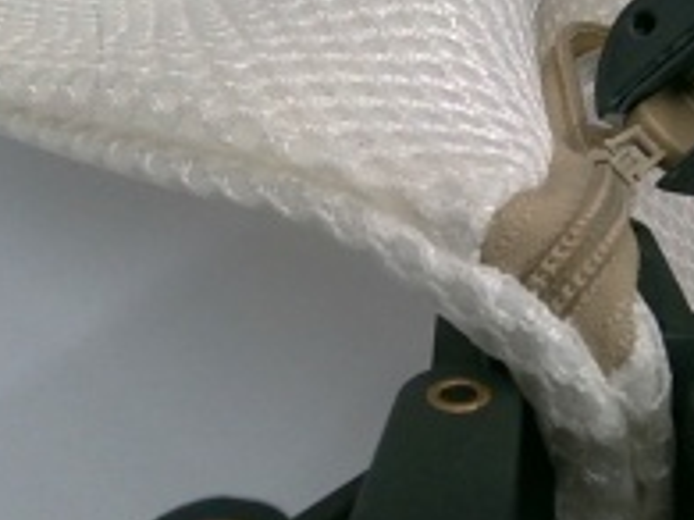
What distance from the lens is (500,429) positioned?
0.213 ft

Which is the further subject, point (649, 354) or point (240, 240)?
point (240, 240)

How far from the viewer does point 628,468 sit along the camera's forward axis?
7.1 centimetres

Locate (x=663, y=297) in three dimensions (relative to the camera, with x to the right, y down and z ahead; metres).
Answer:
(0.034, 0.004, 0.080)

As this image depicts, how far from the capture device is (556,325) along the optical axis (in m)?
0.072

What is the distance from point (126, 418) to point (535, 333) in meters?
0.072

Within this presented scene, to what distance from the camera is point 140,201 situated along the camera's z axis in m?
0.139

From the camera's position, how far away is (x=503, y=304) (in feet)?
0.235

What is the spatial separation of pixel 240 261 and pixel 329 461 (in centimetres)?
3.7

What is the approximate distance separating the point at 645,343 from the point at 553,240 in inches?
0.54

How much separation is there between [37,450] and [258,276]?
41mm

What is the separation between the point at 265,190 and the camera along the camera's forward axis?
3.24 inches

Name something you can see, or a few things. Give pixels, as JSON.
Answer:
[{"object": "mesh", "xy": [265, 16]}]

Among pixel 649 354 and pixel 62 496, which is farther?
pixel 62 496

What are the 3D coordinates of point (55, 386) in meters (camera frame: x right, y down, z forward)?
(-0.041, 0.018, 0.121)

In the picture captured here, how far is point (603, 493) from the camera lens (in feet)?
0.235

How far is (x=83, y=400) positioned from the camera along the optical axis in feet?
0.398

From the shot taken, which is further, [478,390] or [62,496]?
[62,496]
